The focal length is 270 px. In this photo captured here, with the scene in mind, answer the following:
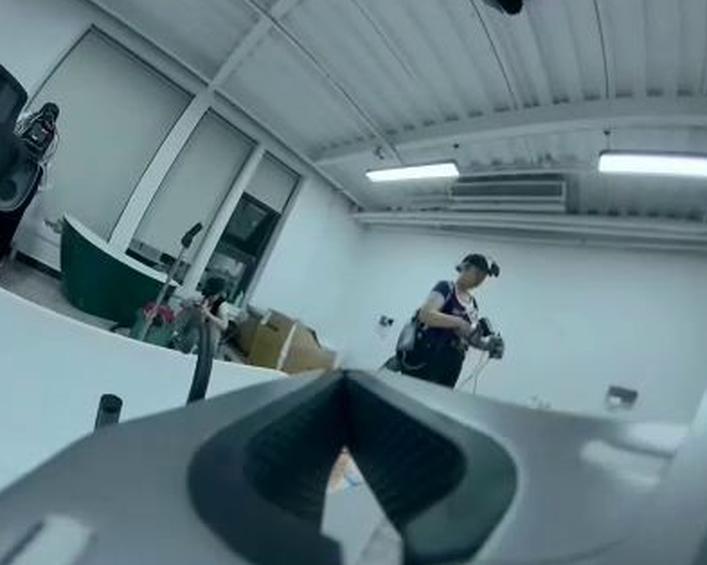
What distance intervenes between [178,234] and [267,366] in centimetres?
180.6

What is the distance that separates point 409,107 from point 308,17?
3.870 ft

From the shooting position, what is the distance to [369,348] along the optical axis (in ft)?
12.584

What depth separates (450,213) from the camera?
3139 millimetres

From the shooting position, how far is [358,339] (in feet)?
13.077

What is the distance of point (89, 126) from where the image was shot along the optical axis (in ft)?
5.724

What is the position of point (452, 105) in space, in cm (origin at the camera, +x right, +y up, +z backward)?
(87.9, 148.2, -194.8)

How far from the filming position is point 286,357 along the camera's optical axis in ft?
8.411

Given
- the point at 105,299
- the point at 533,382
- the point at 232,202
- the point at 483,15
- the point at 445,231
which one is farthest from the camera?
the point at 445,231

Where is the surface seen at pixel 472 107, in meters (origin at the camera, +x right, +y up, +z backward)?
(1.033, 1.435, -1.894)

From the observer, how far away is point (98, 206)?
206.8cm

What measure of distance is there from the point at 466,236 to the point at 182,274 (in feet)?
11.929

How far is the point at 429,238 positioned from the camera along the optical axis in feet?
12.421

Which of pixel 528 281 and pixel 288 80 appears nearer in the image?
pixel 288 80

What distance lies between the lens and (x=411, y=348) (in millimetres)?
1733

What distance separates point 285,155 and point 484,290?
3.113m

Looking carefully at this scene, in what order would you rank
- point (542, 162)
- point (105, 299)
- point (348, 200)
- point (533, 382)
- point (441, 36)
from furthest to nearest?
point (348, 200)
point (533, 382)
point (542, 162)
point (105, 299)
point (441, 36)

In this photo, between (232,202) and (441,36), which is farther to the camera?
(232,202)

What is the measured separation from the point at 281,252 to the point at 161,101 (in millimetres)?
2427

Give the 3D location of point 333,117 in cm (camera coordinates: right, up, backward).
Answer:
(-20.2, 181.1, -263.1)

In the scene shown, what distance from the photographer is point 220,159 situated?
2862 mm

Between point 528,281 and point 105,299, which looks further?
point 528,281

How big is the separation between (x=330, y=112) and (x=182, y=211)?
2.052m
